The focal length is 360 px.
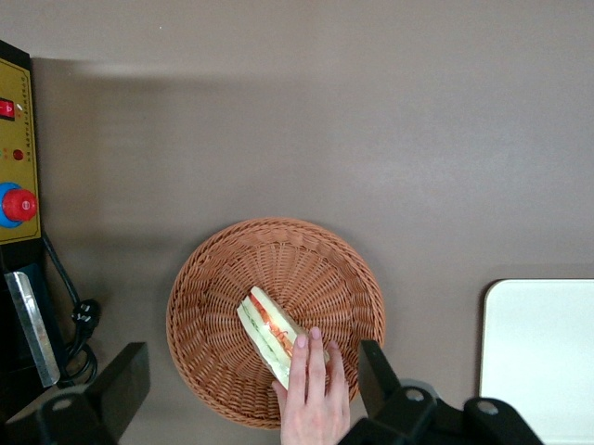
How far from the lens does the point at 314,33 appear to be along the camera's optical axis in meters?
0.493

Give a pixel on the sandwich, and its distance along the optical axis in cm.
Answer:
(270, 335), 45.0 cm

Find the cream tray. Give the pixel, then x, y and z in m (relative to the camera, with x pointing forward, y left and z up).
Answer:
(543,357), at (0.529, -0.361, -0.193)

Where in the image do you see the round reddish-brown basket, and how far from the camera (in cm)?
[208, 296], 52.3 cm

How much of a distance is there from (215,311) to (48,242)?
0.263 meters

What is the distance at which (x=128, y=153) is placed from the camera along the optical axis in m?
0.515

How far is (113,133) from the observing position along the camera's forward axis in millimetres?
513

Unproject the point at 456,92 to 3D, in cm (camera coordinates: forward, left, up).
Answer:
(49.7, -21.7, 18.8)

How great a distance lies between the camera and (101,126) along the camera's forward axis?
20.16 inches

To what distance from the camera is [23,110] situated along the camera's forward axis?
0.483 meters

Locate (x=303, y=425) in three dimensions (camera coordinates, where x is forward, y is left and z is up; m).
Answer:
(0.381, -0.004, -0.211)

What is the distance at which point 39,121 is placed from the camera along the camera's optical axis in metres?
0.513

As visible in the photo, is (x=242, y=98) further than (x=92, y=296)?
No

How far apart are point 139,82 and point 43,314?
13.61 inches

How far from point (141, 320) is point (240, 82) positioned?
0.380 m

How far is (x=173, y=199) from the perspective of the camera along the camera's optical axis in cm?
52.1

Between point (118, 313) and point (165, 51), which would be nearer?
point (165, 51)

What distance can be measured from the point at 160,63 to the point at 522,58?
0.502m

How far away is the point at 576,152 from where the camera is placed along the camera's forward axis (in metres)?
0.501
